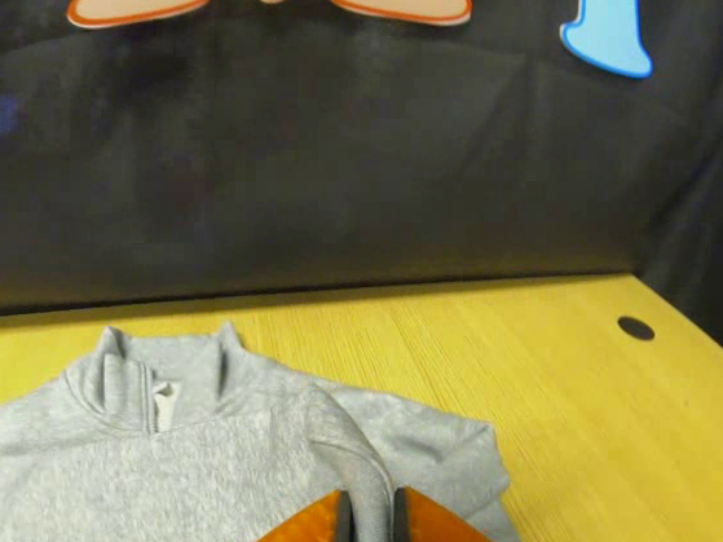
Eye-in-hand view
Seen from the camera, the surface at (595, 304) lies at a depth of 47.1 cm.
Between the yellow table seen at (653, 472) and the garment seen at (122, 497), the one more in the foreground is the garment.
The depth of the surface at (399, 189) is 36.7 cm.
In this image, the depth of the surface at (52, 490) is roughly 17.3 cm.
The distance from the camera to the surface at (338, 375) is 33.3 cm.
The image puts the surface at (586, 184) at a depth of 41.1 cm.
Measured from the camera, the farther of the surface at (205, 268) and the surface at (54, 505) is the surface at (205, 268).
